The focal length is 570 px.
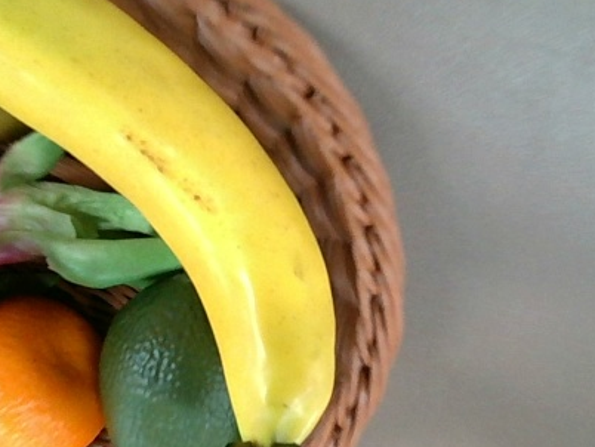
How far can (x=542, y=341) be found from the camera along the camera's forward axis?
0.26m

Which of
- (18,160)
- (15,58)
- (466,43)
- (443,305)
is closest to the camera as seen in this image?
(15,58)

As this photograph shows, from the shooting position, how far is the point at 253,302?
0.510 ft

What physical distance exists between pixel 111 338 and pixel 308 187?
0.09 m

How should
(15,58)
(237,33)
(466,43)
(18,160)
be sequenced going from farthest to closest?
(466,43) > (18,160) > (237,33) > (15,58)

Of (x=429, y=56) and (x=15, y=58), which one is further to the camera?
(x=429, y=56)

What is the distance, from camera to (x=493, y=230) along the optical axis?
0.808 ft

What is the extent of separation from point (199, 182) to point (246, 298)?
1.31 inches

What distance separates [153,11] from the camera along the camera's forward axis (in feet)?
0.60

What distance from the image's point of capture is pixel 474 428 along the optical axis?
0.902 feet

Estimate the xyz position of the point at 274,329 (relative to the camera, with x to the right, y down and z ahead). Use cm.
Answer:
(-0.6, 2.9, 15.7)

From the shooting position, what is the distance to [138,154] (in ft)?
0.49

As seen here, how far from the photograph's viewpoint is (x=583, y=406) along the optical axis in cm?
26.7

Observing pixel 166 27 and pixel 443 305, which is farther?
pixel 443 305

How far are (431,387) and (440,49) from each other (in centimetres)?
15.3

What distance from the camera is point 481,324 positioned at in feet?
0.85

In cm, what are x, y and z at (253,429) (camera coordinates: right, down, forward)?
(-1.2, 5.8, 15.7)

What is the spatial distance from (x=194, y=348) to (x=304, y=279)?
2.37 inches

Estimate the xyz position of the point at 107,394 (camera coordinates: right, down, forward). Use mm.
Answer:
(-68, 61, 201)

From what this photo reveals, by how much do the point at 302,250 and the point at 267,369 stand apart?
35 mm

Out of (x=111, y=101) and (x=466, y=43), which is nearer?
(x=111, y=101)

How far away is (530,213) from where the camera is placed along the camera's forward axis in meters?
0.24

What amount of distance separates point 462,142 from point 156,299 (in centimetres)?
13.7
